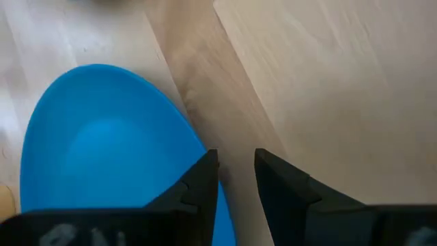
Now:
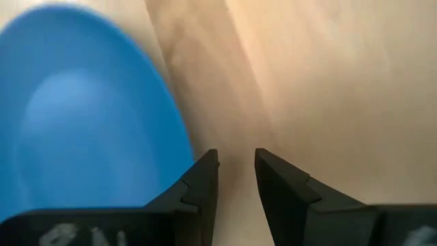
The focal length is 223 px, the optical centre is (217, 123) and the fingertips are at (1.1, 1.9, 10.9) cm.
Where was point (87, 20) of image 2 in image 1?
[115, 74]
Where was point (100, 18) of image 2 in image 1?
[124, 71]
